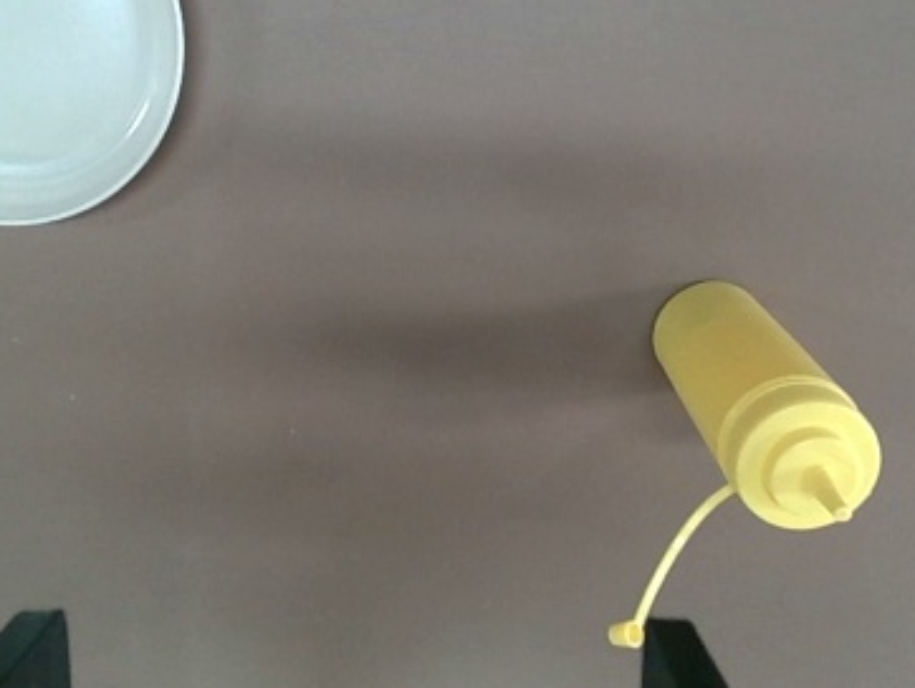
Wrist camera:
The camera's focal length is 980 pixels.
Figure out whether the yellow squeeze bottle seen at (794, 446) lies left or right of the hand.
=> Right.
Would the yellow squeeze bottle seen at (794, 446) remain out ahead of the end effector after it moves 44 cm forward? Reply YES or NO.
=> NO.
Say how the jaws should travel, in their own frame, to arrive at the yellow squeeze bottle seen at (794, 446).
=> 16.3 cm to the right / 3.4 cm down / 23.2 cm forward.
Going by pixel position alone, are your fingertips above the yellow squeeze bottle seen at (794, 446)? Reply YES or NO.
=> NO.
